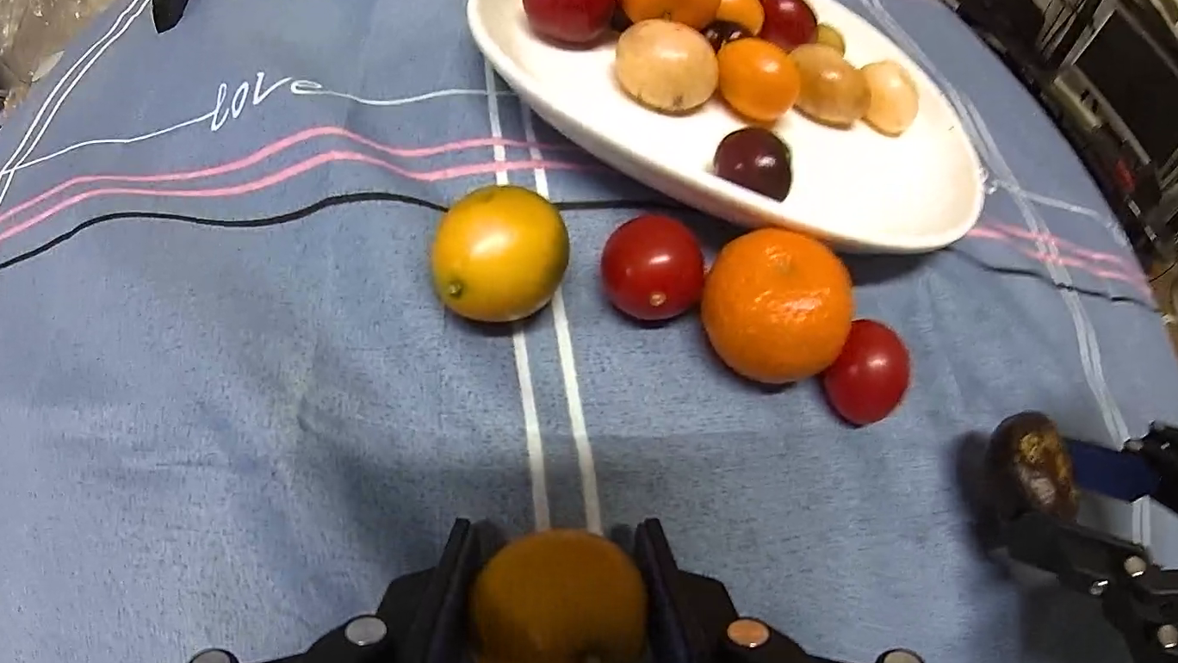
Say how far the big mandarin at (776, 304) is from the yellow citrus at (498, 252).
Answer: 72 millimetres
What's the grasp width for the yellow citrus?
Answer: 36 millimetres
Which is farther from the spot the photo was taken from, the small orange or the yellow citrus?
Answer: The yellow citrus
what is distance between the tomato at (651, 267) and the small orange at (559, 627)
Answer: 97 millimetres
